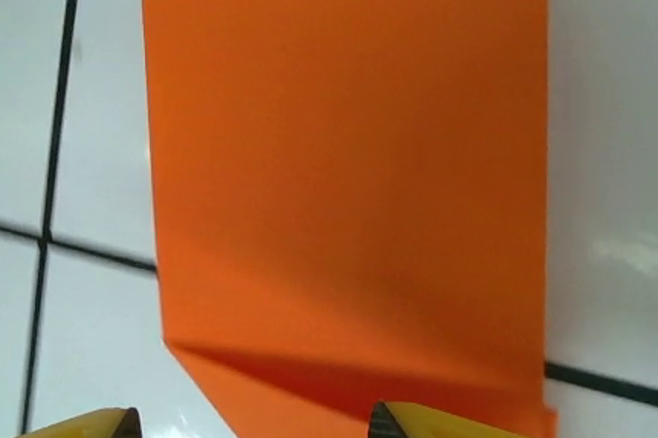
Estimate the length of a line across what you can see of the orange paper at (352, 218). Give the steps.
Physical size ≈ 9.4 cm
Endpoints: (154, 221), (545, 217)
Apparent size = √((545 − 154)² + (221 − 217)²) = 391 px
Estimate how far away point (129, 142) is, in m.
0.166
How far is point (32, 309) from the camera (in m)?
0.183
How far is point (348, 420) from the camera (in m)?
0.129
